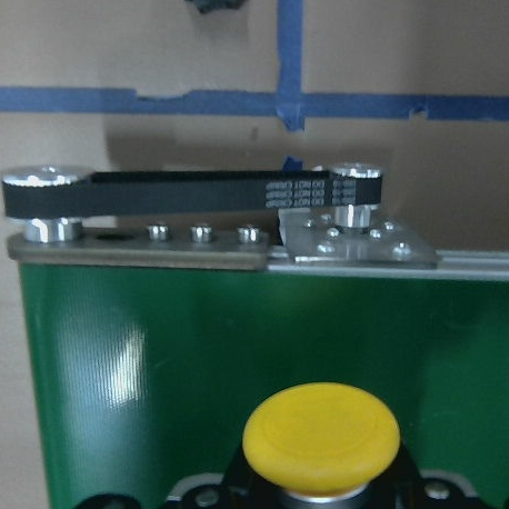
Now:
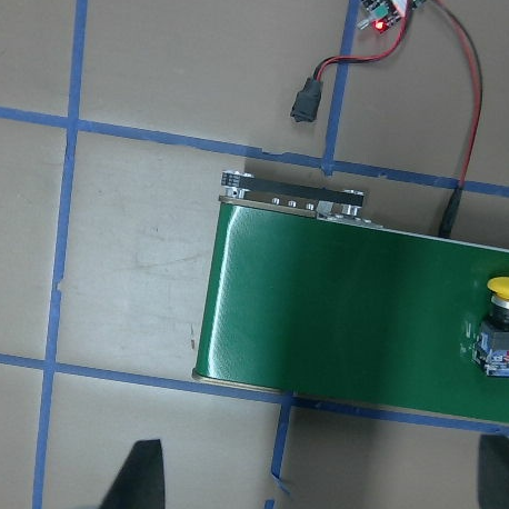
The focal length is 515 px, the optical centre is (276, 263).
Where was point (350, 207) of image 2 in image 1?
[353, 210]
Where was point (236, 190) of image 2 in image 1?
[44, 226]
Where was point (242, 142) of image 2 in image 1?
[89, 82]
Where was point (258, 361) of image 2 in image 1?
out of view
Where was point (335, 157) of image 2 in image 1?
[305, 85]
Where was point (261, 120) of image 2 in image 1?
[120, 21]
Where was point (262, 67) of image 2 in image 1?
out of view
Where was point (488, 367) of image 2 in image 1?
out of view
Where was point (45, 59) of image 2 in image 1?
out of view
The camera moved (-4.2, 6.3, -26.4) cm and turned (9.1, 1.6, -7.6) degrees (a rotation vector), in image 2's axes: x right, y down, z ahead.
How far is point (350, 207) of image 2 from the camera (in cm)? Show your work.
Match in image 1: (353, 210)
Lens distortion: small
With the camera's turn undone = (353, 210) rotated by (-9.1, -1.6, 7.6) degrees = (339, 301)
Disparity in y = 301 − 207 = 94 px
Pixels from centre = 301 − 263 = 38 px
Depth = (focal length × move down − pixels from centre × move ahead) / disparity = (515 × 6.3 − 38 × (-26.4)) / 94 = (3244.5 − (-1003.2)) / 94 = 4247.7 / 94 = 45.2 cm
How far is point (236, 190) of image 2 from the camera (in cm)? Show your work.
Match in image 1: (44, 226)
Lens distortion: small
With the camera's turn undone = (44, 226) rotated by (-9.1, -1.6, 7.6) degrees = (29, 276)
Disparity in x = 29 − 236 = -207 px
Pixels from centre = 29 − 276 = -247 px
Depth = (focal length × move right − pixels from centre × move ahead) / disparity = (515 × (-4.2) − (-247) × (-26.4)) / (-207) = (-2163 − 6520.8) / (-207) = -8683.8 / (-207) = 42.0 cm
